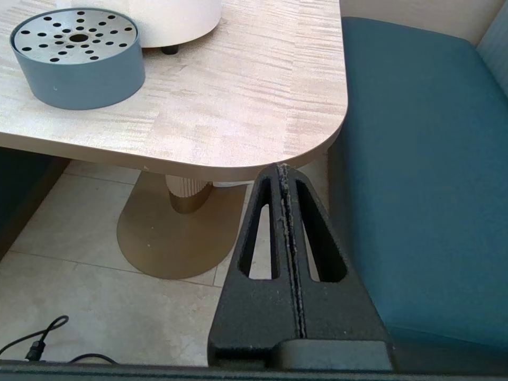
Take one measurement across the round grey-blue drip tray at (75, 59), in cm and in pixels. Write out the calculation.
Real span ≈ 11.2 cm
Edge pixels: (21, 69), (141, 48)
Span in the image = sqrt((141 - 21)^2 + (69 - 48)^2) = 122 px
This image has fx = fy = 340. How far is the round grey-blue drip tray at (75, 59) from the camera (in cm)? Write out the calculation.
Depth = focal length * real span / span in the image = 340 * 11.2 / 122 = 31.2 cm
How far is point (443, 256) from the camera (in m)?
0.643
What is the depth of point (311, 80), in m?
0.424
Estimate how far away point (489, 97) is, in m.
0.996
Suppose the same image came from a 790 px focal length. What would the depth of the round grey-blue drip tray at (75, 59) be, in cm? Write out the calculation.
Depth = focal length * real span / span in the image = 790 * 11.2 / 122 = 72.5 cm
